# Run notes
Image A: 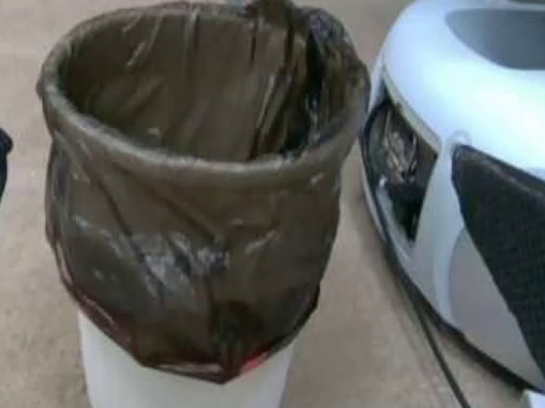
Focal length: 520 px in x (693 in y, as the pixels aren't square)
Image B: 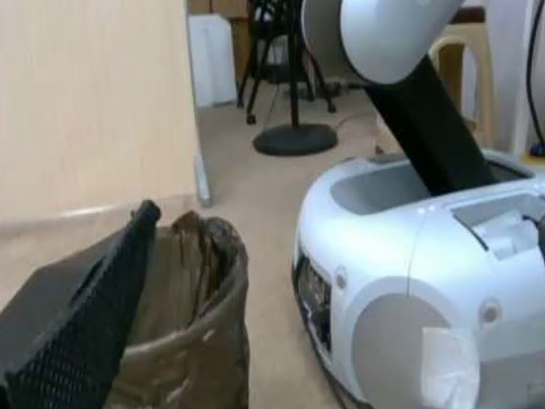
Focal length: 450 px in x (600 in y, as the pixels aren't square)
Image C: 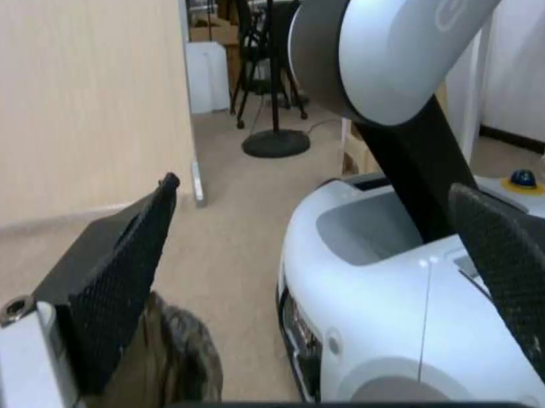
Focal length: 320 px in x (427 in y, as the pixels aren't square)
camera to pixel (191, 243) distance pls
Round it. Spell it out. one hundred six centimetres
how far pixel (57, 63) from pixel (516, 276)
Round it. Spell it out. one hundred forty centimetres
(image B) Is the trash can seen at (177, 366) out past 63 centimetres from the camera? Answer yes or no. no
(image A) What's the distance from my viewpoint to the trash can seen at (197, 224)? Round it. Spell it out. thirty-three centimetres
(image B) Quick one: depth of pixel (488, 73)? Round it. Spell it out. one hundred forty-one centimetres
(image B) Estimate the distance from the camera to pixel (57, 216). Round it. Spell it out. one hundred fifty-seven centimetres
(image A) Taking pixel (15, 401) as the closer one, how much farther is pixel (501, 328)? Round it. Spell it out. thirteen centimetres
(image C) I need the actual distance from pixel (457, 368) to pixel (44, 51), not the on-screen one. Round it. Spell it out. one hundred thirty-seven centimetres
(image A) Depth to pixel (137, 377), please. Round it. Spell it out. forty centimetres
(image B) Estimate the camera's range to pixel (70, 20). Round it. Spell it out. one hundred forty-seven centimetres
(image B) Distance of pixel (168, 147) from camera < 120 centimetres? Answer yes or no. no
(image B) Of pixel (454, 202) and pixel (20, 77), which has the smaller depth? pixel (454, 202)
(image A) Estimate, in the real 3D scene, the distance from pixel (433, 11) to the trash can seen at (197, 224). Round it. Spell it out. fifty-three centimetres
